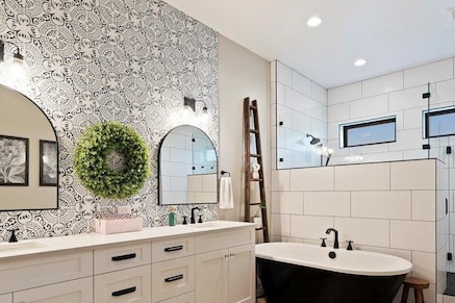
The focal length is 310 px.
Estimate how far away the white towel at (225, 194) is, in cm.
320.7
